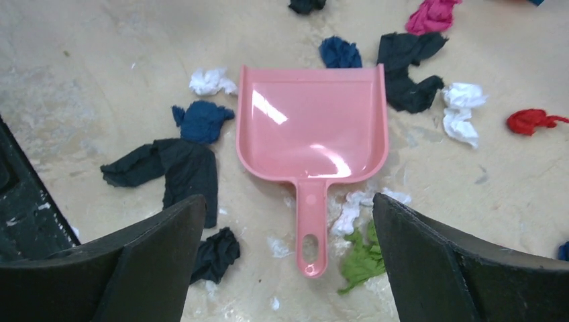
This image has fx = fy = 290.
Q: From the gripper's fingertips, is the pink dustpan located at (313, 111) at most 9 centimeters away in a straight line? (yes/no)
A: No
Q: Toward the pink dustpan located at (313, 111): must the pink scrap located at (431, 19) shift left or right in the frame?
A: left
Q: Where is the pink scrap located at (431, 19) vertically in the frame compared to the pink dustpan located at (313, 111), up or down?
A: up
